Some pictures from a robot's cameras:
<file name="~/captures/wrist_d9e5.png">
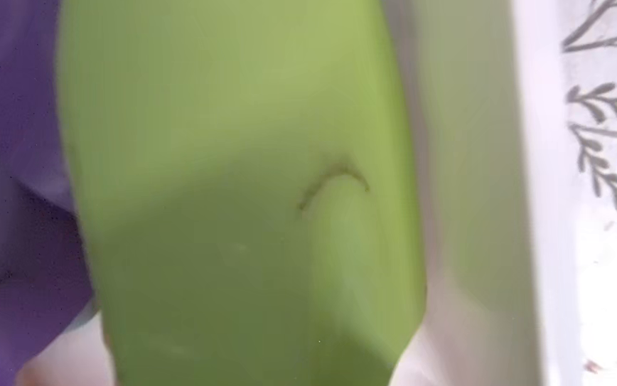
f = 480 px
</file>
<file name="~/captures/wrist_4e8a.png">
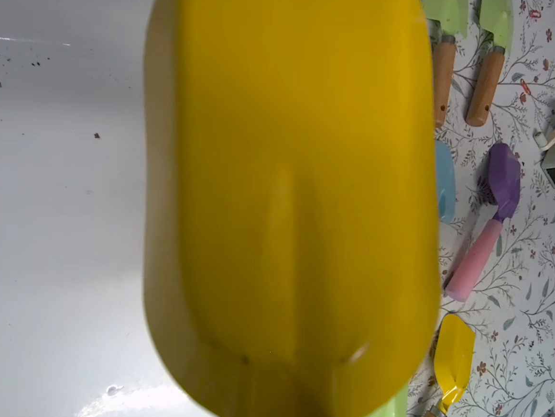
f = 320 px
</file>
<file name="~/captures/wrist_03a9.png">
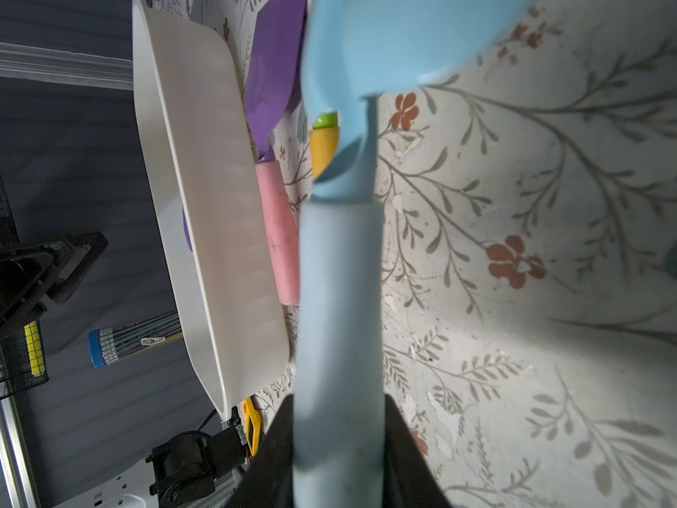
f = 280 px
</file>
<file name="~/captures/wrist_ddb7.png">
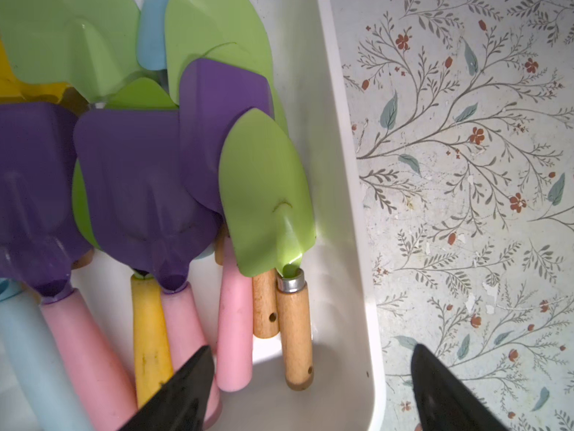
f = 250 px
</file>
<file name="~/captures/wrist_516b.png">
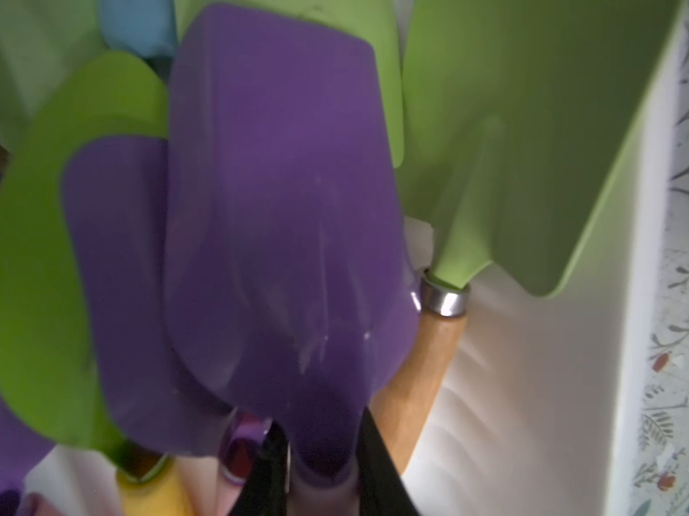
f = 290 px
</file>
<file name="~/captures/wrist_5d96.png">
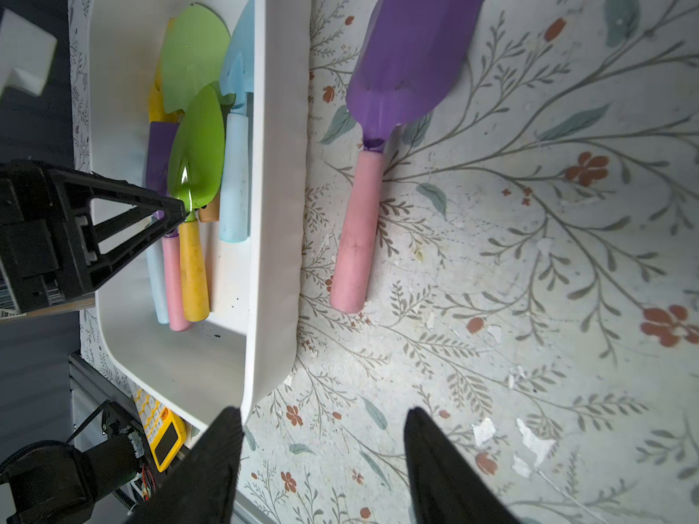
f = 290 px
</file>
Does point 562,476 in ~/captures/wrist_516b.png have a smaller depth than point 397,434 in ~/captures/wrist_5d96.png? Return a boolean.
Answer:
True
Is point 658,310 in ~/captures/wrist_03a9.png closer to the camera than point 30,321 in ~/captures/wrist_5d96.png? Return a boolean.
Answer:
True
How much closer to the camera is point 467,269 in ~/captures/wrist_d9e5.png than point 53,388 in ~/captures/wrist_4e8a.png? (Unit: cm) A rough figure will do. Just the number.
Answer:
12
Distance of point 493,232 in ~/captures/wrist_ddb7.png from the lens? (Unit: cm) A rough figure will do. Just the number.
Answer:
22
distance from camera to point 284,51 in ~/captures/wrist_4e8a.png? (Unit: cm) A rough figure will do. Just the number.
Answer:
6
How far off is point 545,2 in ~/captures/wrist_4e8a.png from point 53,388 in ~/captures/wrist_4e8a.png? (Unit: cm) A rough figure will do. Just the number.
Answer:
69
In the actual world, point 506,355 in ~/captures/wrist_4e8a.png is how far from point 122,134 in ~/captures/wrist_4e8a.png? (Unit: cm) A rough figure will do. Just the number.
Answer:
54
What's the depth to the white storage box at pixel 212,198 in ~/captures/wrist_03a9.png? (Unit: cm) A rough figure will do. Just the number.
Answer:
23
